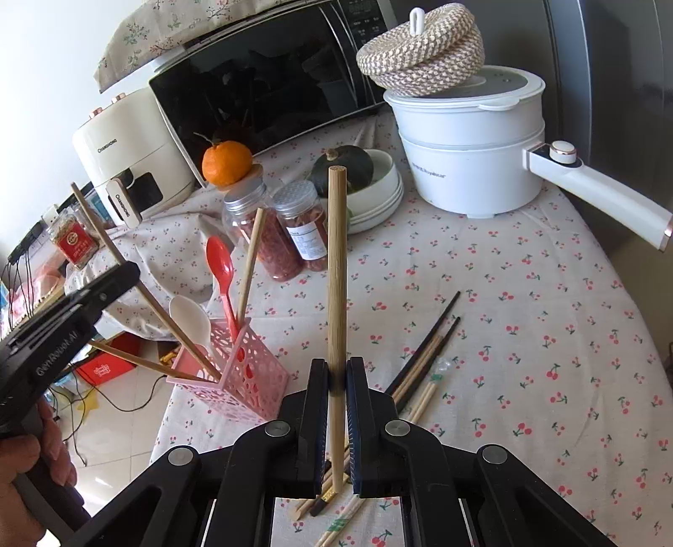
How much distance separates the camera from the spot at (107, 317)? Roughly 635 mm
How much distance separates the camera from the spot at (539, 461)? Roughly 190 mm
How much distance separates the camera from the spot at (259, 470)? Roughly 63 mm
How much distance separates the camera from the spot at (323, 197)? Roughly 451 mm
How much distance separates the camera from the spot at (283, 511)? Roughly 232 mm
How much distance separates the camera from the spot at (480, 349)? Roughly 289 mm
